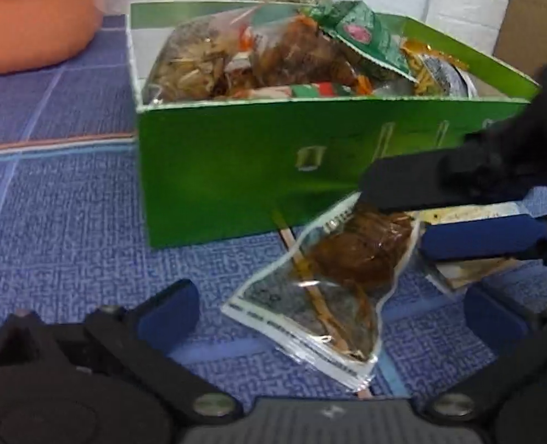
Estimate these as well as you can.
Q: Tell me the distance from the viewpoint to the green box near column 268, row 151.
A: 0.165 m
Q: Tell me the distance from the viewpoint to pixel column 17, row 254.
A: 0.166 m
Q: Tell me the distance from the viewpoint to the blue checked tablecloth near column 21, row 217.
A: 0.185 m
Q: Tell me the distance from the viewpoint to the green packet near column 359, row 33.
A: 0.206 m
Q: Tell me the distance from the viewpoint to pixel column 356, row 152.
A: 0.182 m
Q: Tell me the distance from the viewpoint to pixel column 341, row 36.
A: 0.202 m
